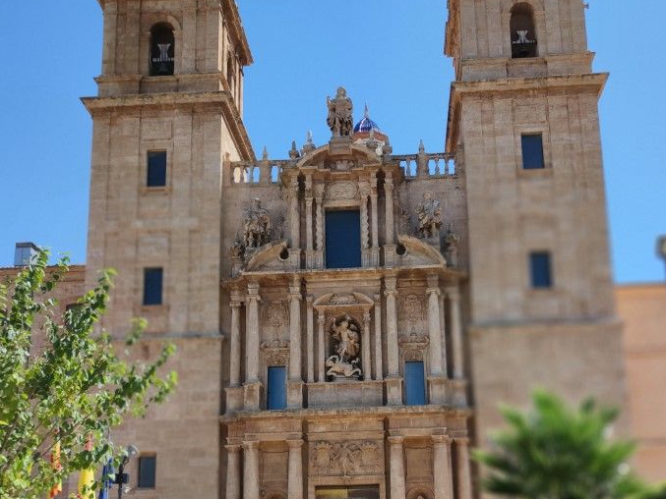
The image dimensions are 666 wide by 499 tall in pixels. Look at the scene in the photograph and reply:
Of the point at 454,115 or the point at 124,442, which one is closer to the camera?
the point at 454,115

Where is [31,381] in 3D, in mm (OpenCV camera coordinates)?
(-3162, 1393, 8927)

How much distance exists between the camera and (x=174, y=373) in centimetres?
1084

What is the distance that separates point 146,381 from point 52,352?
3.75 ft

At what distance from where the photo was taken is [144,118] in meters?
14.0

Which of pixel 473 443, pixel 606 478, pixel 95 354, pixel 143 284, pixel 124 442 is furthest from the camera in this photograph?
pixel 124 442

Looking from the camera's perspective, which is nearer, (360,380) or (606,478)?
(606,478)

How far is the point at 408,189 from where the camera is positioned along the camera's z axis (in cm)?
947

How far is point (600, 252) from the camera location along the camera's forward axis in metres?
4.18

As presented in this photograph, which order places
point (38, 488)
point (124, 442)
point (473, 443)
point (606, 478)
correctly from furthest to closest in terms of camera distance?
point (124, 442) → point (38, 488) → point (473, 443) → point (606, 478)

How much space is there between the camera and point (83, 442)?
32.7 feet

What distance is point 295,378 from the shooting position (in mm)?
11104

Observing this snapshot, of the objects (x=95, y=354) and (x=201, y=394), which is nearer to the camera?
(x=95, y=354)

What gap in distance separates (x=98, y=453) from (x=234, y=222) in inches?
230

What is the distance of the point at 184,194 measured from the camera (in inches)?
569

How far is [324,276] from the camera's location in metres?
11.3

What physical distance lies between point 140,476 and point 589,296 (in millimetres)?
15336

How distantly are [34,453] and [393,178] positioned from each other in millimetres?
5187

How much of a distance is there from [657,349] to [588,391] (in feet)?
1.79

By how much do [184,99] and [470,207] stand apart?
450 inches

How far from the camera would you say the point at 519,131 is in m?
5.55

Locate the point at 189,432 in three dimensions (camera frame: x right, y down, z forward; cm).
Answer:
(-265, 338, 1554)

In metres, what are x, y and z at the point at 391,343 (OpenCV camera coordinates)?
(0.59, 0.97, 8.69)
